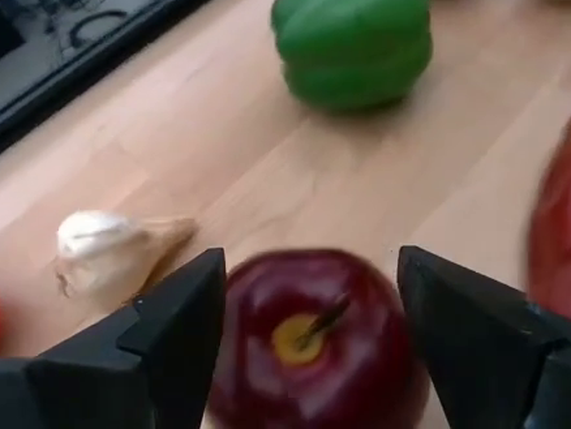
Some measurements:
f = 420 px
How far is the dark red apple at (313, 351) from where the fingertips are in centimeters?
around 2.0cm

